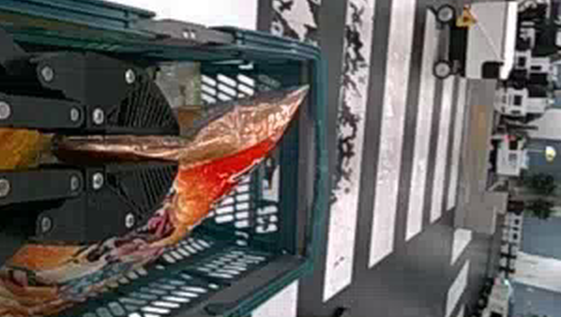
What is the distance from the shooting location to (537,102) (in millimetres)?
8153

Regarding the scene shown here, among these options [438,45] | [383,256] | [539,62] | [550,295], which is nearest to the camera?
[383,256]

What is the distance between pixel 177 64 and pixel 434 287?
576.4 cm

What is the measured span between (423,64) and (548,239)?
1192.3 centimetres

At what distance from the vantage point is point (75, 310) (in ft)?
0.965

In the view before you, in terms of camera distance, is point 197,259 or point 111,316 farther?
point 197,259

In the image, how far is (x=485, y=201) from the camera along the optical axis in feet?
23.029

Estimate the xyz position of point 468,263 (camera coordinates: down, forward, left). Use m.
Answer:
(2.061, 7.776, -3.676)

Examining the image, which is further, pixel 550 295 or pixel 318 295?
pixel 550 295

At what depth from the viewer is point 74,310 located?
0.294m

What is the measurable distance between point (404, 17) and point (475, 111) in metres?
3.736

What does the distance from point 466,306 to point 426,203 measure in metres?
5.273

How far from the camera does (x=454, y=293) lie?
270.78 inches

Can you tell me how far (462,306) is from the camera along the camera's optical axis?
7.979 meters

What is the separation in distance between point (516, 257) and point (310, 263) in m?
14.895

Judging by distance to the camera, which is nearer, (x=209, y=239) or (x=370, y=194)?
(x=209, y=239)

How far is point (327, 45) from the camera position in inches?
85.99

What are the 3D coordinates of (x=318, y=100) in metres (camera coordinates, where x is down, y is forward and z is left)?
(-0.051, 0.352, -0.033)

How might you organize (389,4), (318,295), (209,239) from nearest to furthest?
(209,239) → (318,295) → (389,4)

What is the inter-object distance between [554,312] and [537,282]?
96.7 centimetres

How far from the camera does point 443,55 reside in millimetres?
4229

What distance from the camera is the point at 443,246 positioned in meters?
5.557

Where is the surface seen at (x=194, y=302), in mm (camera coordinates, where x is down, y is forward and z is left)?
(106, 304, 63)
